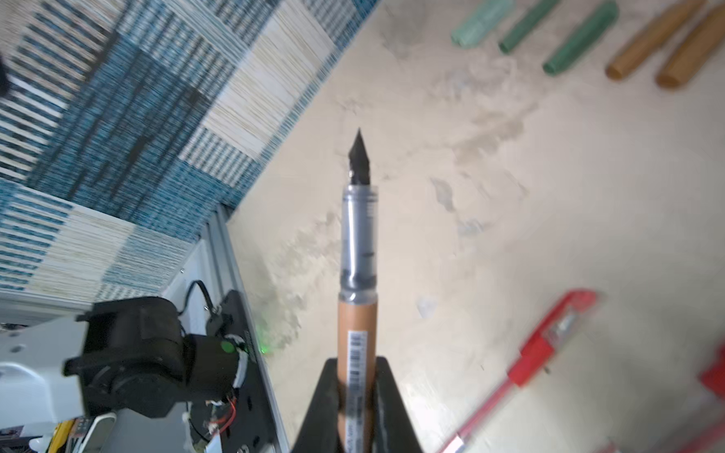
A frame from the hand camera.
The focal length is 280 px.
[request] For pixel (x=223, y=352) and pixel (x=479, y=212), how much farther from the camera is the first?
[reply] approx. 81 millimeters
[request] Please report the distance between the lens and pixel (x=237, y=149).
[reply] approx. 515 millimeters
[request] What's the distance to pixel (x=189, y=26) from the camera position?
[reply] approx. 394 millimeters
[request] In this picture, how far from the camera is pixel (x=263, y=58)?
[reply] approx. 460 millimeters
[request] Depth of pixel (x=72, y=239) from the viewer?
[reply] approx. 452 millimeters
